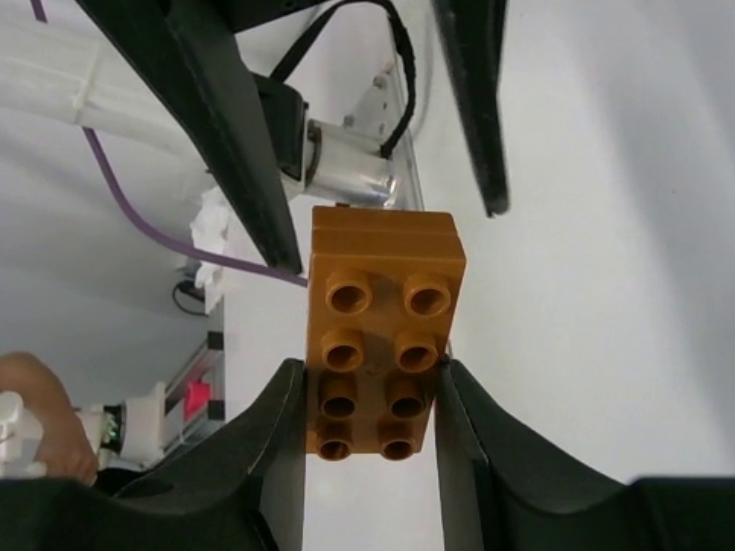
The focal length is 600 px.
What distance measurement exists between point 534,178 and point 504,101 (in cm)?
7.5

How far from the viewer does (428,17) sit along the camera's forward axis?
54.5cm

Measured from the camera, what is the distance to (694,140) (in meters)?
0.30

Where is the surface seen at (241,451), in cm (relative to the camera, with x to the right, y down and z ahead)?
(-1.8, 2.6, 8.8)

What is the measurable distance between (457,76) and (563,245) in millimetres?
257

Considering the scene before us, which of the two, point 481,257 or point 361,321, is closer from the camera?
point 361,321

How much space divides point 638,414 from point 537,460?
10.01 inches

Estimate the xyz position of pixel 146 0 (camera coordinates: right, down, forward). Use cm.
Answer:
(-4.5, -5.6, 12.3)

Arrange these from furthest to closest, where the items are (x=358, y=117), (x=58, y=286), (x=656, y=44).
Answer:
(x=58, y=286), (x=358, y=117), (x=656, y=44)

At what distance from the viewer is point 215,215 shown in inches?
39.02

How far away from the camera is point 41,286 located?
4.641 feet

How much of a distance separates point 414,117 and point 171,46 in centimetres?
43.0

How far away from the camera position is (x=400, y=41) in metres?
0.52

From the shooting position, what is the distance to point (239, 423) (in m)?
0.10

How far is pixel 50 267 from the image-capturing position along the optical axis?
1.37 metres

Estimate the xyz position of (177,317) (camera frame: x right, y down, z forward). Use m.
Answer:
(-0.511, 0.113, 1.623)

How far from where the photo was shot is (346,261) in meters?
0.12

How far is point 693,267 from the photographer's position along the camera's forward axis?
0.29 meters

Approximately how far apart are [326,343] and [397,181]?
0.42 metres

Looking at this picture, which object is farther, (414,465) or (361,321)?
(414,465)

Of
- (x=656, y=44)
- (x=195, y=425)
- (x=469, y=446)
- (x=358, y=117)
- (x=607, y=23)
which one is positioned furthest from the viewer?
(x=195, y=425)

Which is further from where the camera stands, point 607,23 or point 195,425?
point 195,425

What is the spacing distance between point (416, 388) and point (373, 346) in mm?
16
